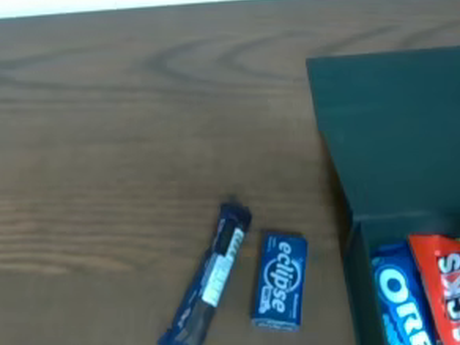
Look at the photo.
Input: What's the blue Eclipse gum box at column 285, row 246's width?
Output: 3.7 cm
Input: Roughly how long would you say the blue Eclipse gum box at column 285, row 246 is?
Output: 8.2 cm
